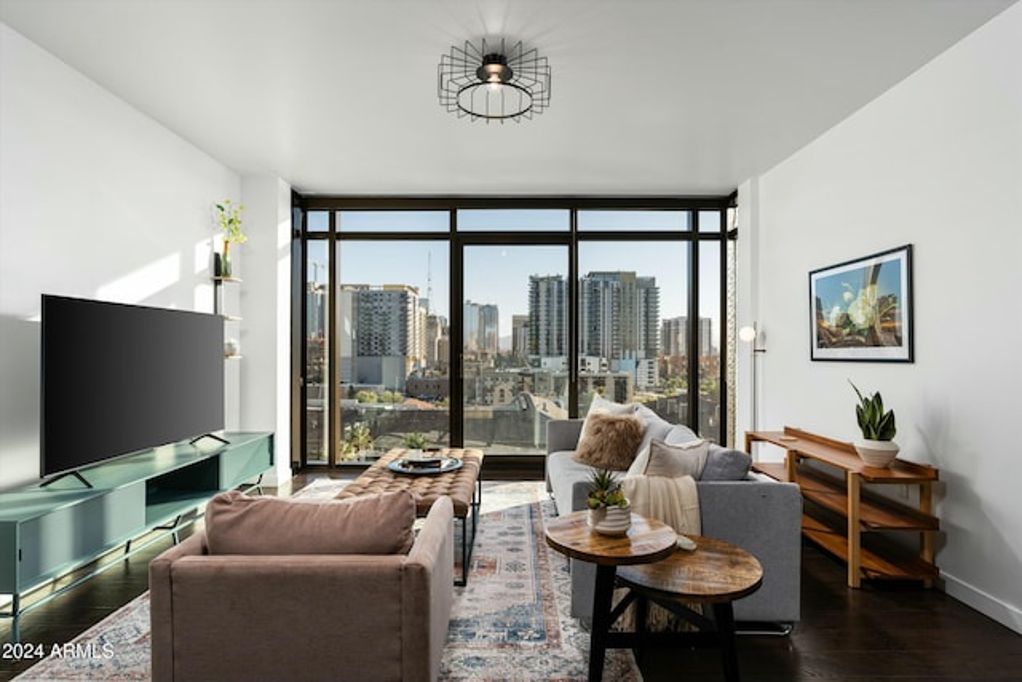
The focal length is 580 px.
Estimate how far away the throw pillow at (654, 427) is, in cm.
399.0
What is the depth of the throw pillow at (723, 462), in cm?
263.1
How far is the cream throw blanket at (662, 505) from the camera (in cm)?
249.6
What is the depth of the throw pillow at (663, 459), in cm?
266.8
